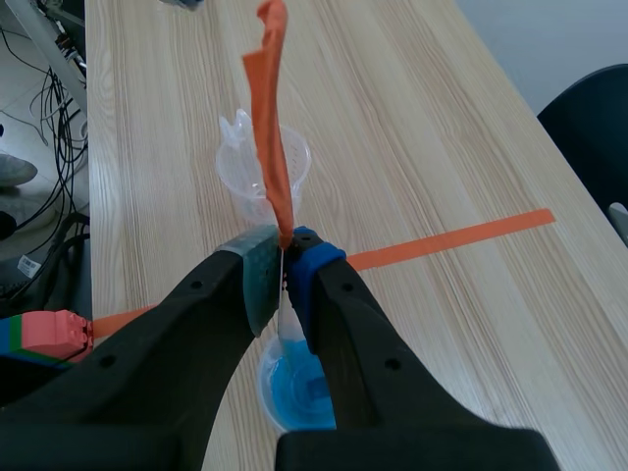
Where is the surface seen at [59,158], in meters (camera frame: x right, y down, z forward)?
(-0.890, -0.256, 1.294)

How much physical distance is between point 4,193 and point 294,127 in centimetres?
129.1

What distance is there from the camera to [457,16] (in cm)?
63.4

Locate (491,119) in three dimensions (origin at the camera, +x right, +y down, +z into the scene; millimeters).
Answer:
(237, -159, 530)

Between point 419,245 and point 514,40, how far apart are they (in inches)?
30.08

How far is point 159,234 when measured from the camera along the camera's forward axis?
17.49 inches

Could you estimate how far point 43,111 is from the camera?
1.430 metres

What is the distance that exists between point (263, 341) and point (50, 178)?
1.291 meters

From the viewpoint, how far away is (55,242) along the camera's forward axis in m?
0.653

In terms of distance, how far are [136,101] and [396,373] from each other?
0.581m

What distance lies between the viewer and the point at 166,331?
0.072 metres

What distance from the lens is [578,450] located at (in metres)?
0.348

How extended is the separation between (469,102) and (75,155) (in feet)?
4.312

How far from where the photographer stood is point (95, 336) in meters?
0.389

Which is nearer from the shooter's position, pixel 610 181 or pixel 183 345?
pixel 183 345

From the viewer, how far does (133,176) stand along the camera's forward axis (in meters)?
0.479

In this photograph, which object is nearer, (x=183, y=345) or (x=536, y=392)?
(x=183, y=345)

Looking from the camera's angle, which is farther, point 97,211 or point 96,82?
point 96,82

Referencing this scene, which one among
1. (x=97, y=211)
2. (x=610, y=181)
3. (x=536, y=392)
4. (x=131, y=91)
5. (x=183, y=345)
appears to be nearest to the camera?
(x=183, y=345)

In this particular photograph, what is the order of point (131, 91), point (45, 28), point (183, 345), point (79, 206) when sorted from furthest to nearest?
point (79, 206) → point (45, 28) → point (131, 91) → point (183, 345)

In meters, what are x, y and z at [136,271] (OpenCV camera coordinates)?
(-0.203, 0.042, 0.423)

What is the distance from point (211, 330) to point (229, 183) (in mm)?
314

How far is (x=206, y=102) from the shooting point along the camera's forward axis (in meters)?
0.536
